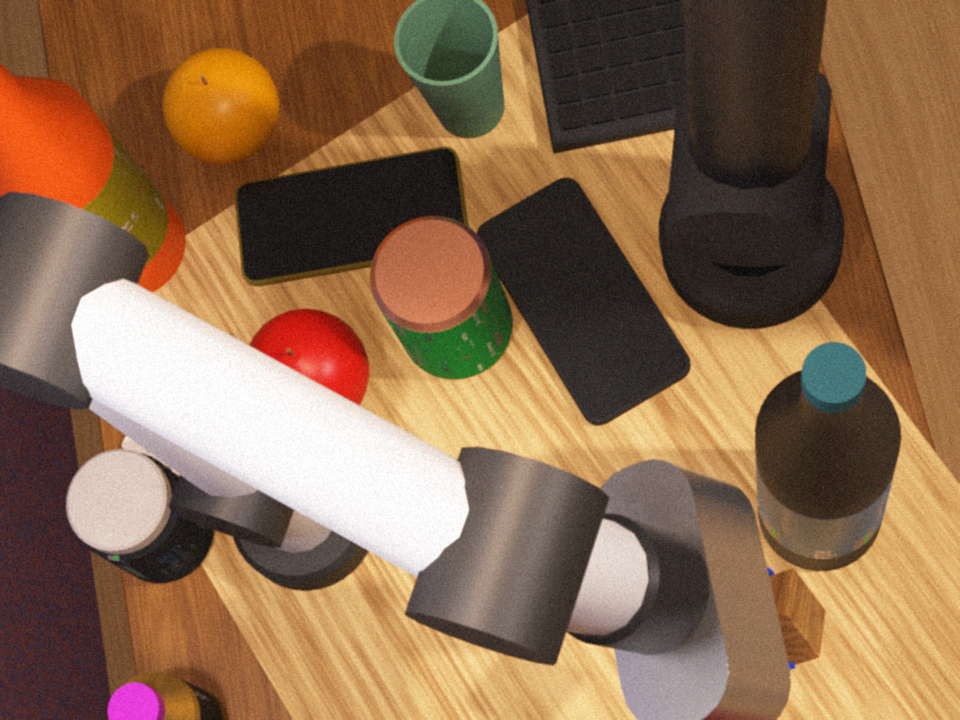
the cup at (x=453, y=54) camera depth = 1.27 m
the jar at (x=135, y=517) observed depth = 1.14 m
lens-to-phone at (x=583, y=302) distance = 1.24 m
depth at the surface at (x=135, y=218) = 1.21 m
the surface at (x=673, y=109) z distance from camera = 1.26 m
est. distance the cup at (x=453, y=54) to the surface at (x=361, y=77) = 0.08 m
d(the surface at (x=660, y=178), the surface at (x=723, y=184)) = 0.20 m
